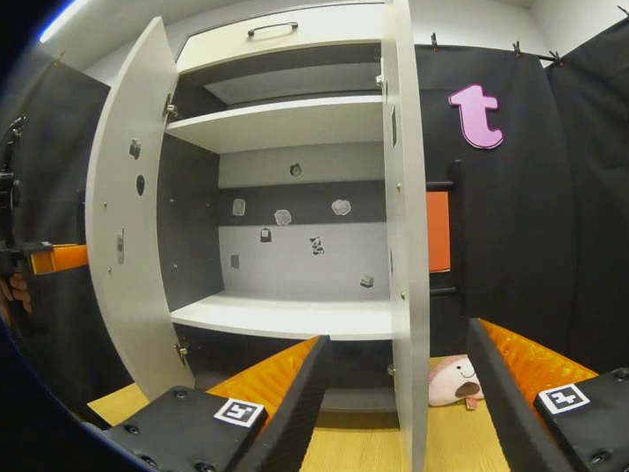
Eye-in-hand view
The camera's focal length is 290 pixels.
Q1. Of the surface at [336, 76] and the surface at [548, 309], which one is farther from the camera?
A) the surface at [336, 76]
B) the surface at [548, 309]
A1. B)

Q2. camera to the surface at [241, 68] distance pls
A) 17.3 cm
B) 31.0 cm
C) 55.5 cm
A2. C)

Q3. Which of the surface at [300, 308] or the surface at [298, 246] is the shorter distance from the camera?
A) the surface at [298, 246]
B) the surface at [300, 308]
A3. B)

